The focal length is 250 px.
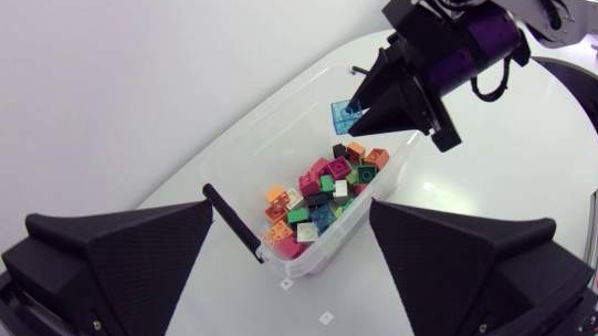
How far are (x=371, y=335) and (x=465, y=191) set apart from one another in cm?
29.3

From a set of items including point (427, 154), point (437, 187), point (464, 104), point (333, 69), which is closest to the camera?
point (333, 69)

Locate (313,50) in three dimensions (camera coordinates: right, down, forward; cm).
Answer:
(4.6, -35.4, 69.7)

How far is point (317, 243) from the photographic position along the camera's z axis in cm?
22.1

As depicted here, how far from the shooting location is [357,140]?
0.49 metres

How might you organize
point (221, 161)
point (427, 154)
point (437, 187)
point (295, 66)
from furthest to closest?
point (295, 66) > point (427, 154) > point (437, 187) > point (221, 161)

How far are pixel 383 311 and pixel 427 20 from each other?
0.36 meters

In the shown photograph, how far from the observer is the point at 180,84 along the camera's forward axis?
473 millimetres

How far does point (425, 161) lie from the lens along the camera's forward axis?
17.38 inches

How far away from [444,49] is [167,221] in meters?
0.21

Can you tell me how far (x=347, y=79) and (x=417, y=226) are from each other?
347 mm

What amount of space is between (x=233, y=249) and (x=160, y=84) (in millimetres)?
357

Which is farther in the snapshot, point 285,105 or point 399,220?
point 285,105

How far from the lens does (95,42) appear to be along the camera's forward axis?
29.1 cm

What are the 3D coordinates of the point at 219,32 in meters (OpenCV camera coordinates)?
(-0.175, -0.294, 0.472)

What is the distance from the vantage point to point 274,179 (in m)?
0.40

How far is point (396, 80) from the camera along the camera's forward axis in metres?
0.23

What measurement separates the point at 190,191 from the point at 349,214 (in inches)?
15.81

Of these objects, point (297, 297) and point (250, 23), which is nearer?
point (297, 297)

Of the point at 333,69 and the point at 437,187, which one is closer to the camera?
the point at 333,69

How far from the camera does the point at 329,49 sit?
0.75 m

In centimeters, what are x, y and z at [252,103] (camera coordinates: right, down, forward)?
(-12.4, -17.1, 64.4)

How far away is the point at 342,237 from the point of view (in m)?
0.23
